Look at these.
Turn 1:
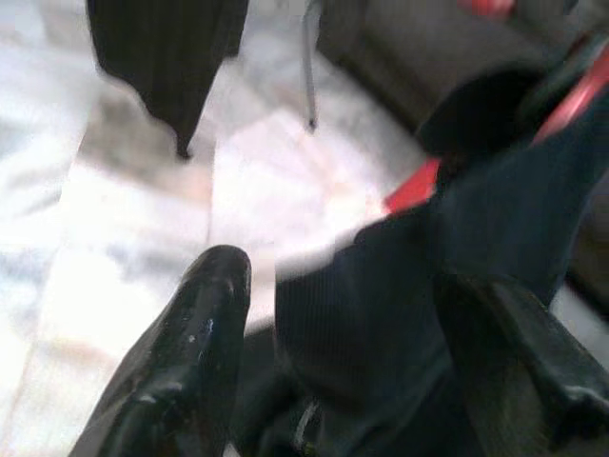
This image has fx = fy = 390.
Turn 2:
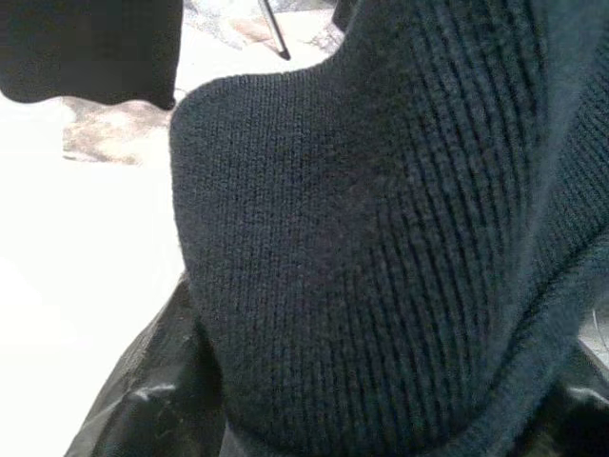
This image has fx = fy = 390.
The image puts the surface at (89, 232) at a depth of 0.797 m.
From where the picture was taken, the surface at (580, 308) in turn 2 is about 0.061 m away.
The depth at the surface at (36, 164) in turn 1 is 0.840 m.
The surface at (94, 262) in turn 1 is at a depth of 0.771 m.
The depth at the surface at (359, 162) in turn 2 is 0.062 m.
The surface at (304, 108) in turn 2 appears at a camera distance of 0.067 m.
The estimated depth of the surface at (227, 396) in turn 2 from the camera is 0.065 m.
